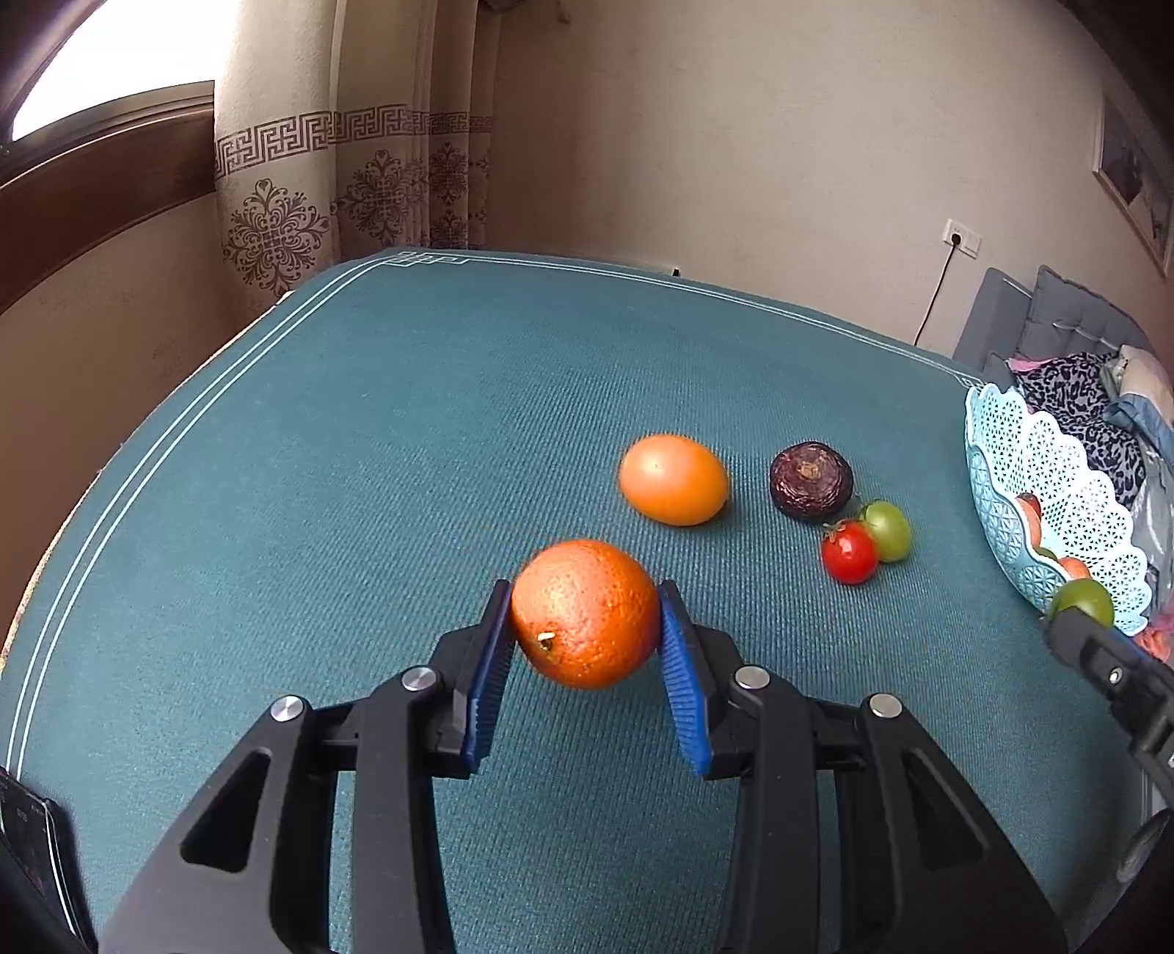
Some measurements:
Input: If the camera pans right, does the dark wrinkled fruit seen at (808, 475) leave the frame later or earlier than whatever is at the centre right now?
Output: Later.
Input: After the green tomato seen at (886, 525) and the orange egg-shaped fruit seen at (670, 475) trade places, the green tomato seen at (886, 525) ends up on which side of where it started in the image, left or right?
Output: Left.
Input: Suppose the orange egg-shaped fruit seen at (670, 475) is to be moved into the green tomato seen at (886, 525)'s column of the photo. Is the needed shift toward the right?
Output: Yes.
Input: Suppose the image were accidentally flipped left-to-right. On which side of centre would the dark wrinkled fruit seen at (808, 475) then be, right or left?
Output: Left.
